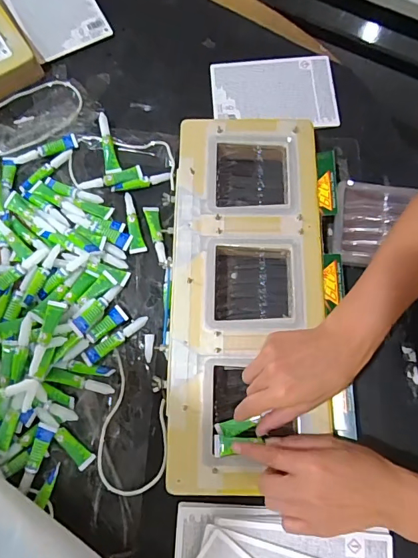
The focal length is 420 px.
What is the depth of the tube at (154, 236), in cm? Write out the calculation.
Edge pixels: (148, 207), (166, 265)
Real span ~ 7.5 cm
Span in pixels = sqrt((166 - 148)**2 + (265 - 207)**2) = 61 px
Distance = focal length * real span / span in pixels = 420 * 7.5 / 61 = 51.6 cm
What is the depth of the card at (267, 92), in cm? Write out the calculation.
Edge pixels: (211, 102), (335, 92)
Real span ~ 17.4 cm
Span in pixels = sqrt((335 - 211)**2 + (102 - 92)**2) = 124 px
Distance = focal length * real span / span in pixels = 420 * 17.4 / 124 = 58.9 cm
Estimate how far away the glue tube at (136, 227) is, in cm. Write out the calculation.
Edge pixels: (128, 192), (134, 254)
Real span ~ 7.8 cm
Span in pixels = sqrt((134 - 128)**2 + (254 - 192)**2) = 62 px
Distance = focal length * real span / span in pixels = 420 * 7.8 / 62 = 52.8 cm
